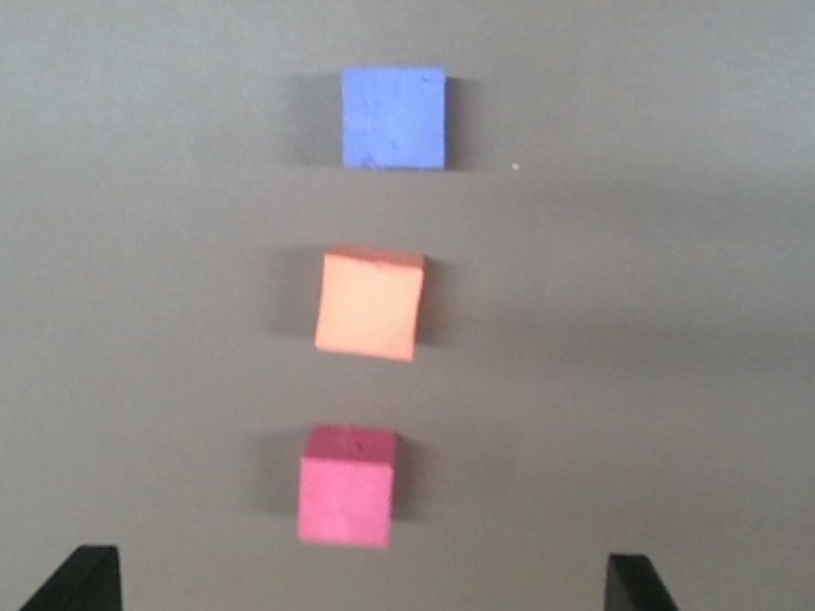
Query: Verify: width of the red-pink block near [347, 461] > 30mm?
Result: Yes.
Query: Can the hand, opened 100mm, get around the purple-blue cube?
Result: Yes.
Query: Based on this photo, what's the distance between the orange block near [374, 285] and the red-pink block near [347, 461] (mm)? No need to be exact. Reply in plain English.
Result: Roughly 122mm.
